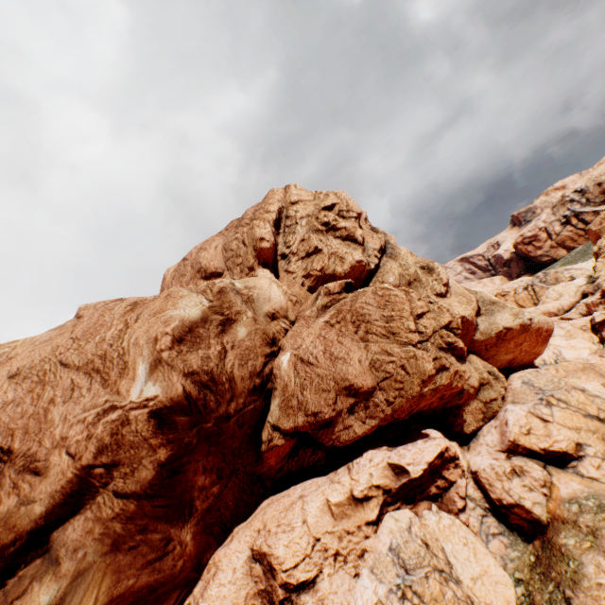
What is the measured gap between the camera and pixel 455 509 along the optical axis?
731 inches

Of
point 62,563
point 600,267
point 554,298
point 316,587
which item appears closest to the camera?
point 62,563

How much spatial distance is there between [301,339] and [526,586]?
17602mm

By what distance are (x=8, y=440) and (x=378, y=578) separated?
681 inches

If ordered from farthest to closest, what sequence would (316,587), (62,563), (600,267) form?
(600,267)
(316,587)
(62,563)

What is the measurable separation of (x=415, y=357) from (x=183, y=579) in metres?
15.9

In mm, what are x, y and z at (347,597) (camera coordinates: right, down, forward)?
(2056, 13527, 13852)

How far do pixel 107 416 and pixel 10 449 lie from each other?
3845mm

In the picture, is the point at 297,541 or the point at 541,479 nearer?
the point at 297,541

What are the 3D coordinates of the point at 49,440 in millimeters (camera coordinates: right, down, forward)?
(-9809, 5372, 11734)

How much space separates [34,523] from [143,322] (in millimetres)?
8202

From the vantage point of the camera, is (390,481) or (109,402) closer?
(109,402)

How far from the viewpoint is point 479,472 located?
770 inches

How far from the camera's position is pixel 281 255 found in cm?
2588

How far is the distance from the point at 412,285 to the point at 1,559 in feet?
84.8

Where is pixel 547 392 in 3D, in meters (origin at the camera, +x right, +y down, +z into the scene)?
(16.42, 6.04, 20.25)

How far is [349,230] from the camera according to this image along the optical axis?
81.8 ft

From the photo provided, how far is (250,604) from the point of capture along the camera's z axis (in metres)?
13.8

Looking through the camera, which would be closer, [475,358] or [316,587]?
[316,587]

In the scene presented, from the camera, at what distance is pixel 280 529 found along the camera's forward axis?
49.1ft

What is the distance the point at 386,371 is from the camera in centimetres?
1792

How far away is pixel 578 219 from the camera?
79250 mm

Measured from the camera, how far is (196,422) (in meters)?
14.3
